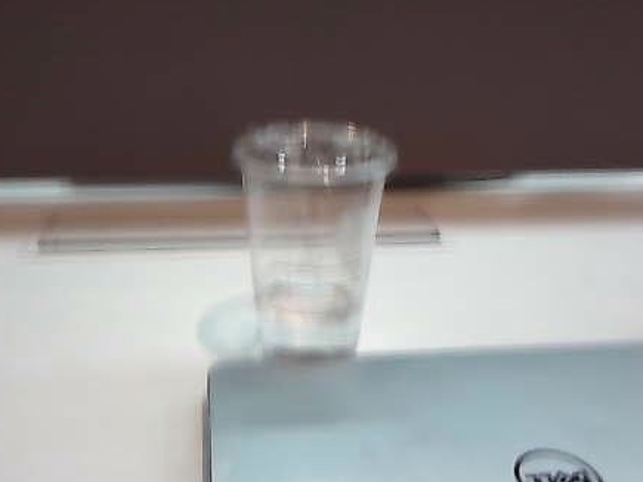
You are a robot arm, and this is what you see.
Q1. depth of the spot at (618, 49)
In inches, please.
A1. 28.3 in.

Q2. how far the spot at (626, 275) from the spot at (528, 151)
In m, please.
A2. 0.216 m.

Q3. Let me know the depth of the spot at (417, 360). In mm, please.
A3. 412 mm.

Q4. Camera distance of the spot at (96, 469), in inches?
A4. 13.2 in.

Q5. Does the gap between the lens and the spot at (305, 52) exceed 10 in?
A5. Yes.

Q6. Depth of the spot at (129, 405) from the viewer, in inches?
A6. 15.1 in.

